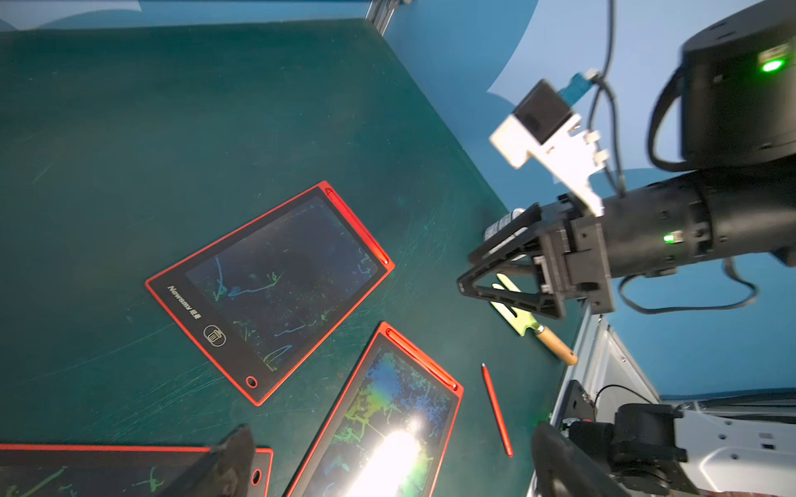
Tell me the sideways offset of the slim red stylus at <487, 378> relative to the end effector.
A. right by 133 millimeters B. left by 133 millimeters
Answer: A.
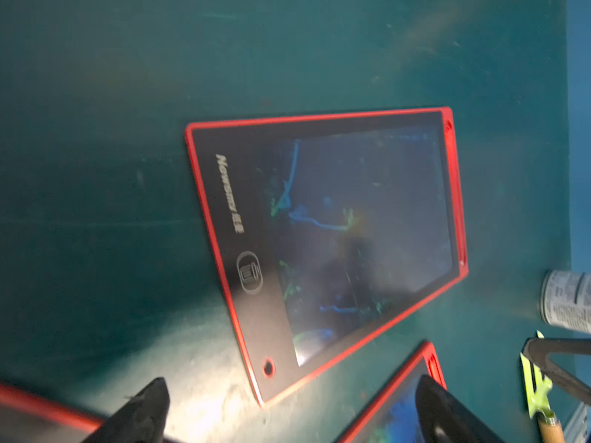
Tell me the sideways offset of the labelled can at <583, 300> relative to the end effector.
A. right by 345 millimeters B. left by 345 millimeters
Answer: A.
